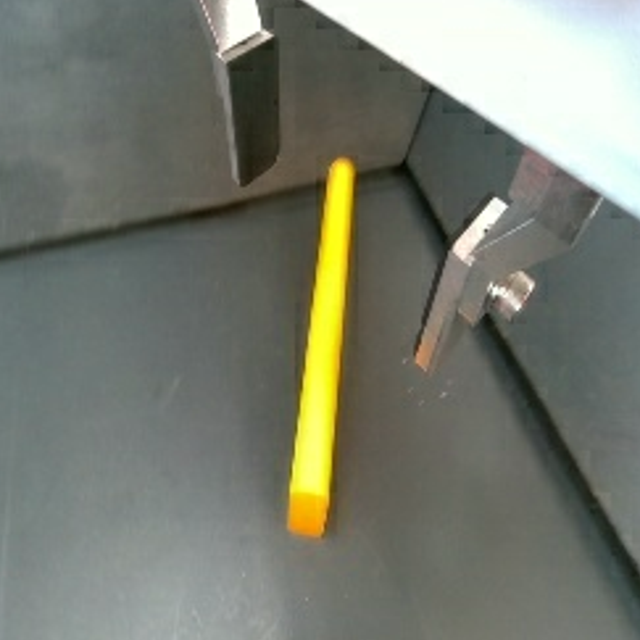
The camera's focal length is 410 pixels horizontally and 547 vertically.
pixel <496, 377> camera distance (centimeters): 22.6
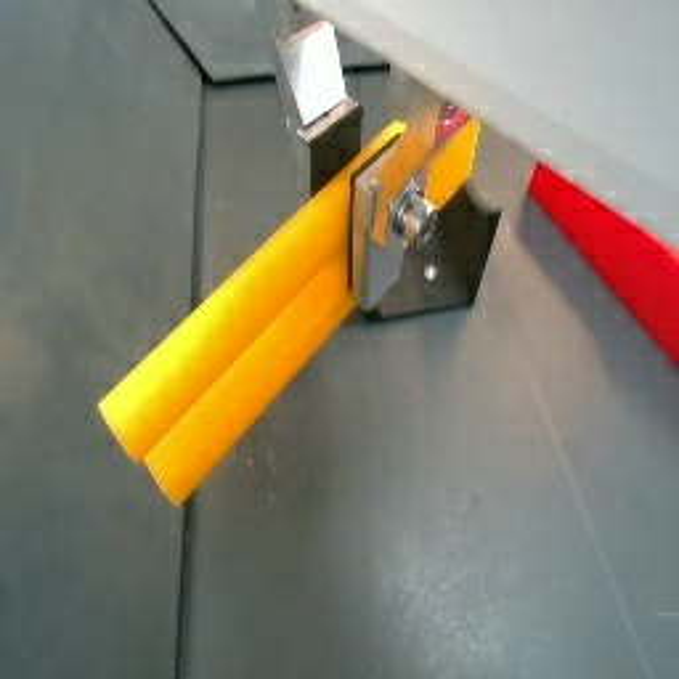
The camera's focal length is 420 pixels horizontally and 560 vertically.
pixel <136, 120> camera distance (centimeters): 36.8
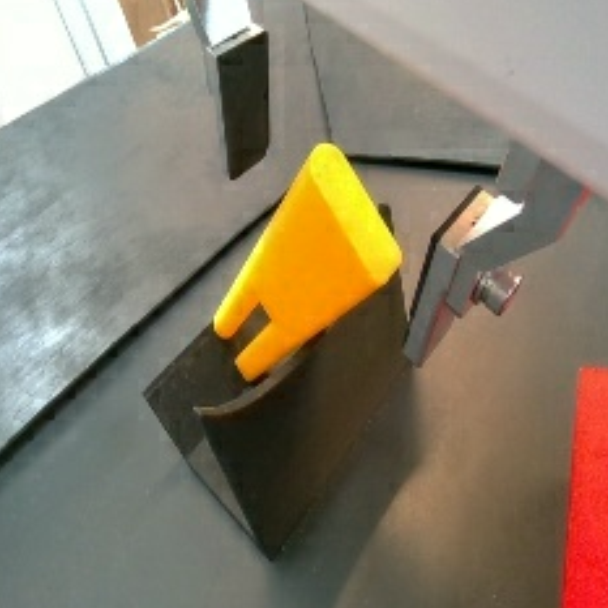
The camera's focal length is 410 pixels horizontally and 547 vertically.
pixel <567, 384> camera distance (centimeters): 19.9
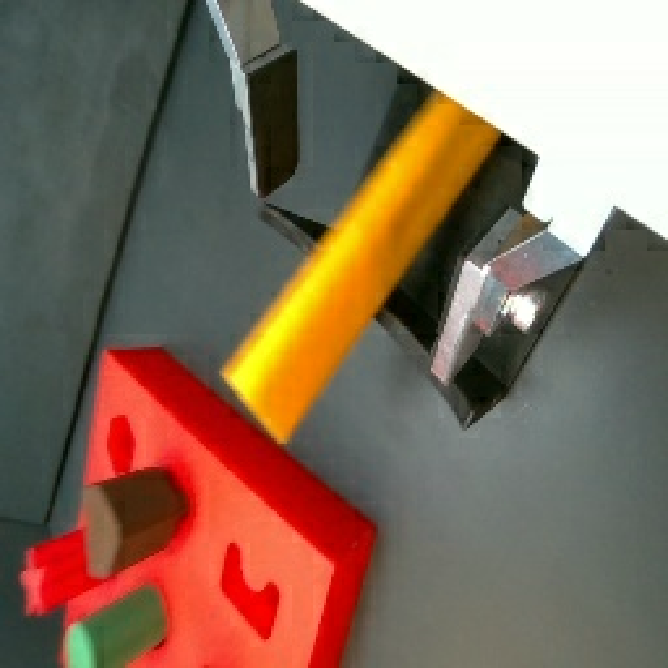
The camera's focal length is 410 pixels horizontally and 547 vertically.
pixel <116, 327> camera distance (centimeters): 40.2
